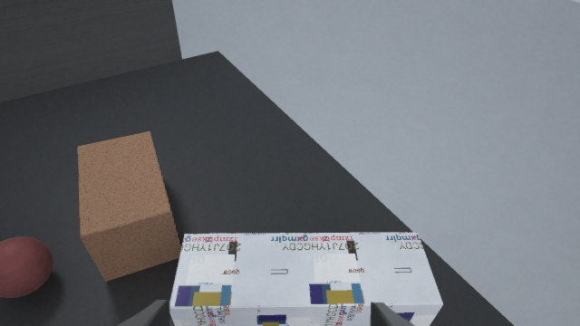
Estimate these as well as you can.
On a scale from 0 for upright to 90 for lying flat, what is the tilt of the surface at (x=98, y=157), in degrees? 90
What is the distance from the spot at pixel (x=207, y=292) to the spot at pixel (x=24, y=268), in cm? 15.0
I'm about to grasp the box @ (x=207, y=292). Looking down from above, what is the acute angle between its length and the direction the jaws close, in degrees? 1
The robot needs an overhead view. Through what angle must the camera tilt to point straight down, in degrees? 48
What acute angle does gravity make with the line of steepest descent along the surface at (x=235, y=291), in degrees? 90
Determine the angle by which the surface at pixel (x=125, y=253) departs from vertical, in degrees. 0
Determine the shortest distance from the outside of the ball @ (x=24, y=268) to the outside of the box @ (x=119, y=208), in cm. 3.1
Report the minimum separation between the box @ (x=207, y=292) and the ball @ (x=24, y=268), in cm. 11.0
